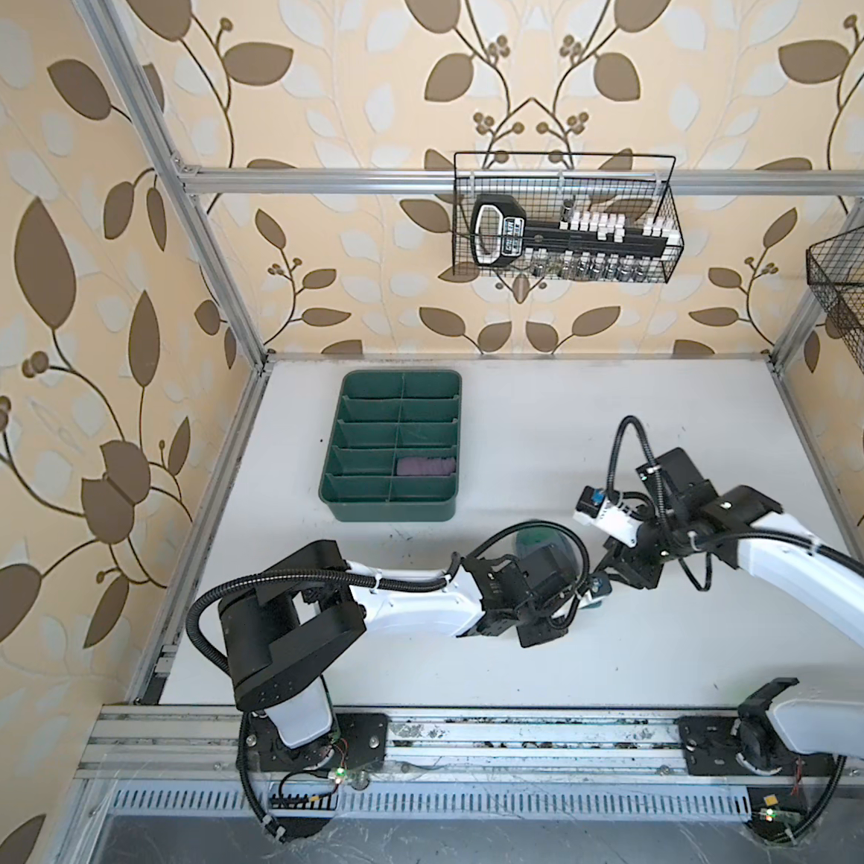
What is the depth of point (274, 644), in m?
0.455
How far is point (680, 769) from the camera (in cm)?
74.2
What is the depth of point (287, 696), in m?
0.486
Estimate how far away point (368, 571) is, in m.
0.508
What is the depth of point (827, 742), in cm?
57.2
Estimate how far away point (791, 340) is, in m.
1.193
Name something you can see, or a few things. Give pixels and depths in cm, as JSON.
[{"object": "purple sock", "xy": [410, 465], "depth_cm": 98.2}, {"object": "green divided tray", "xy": [395, 414], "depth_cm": 104.8}, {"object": "aluminium front rail", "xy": [124, 743], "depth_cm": 76.6}]
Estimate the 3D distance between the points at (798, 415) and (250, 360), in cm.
120.9
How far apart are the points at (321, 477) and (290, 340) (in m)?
0.431
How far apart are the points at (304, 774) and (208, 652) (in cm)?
36.2
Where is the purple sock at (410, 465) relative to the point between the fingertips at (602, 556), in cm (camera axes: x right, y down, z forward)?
-31.0, -12.1, 16.1
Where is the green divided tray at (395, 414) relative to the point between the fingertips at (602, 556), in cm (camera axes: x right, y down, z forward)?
-34.8, -21.3, 22.6
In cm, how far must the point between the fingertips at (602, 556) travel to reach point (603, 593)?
8.5
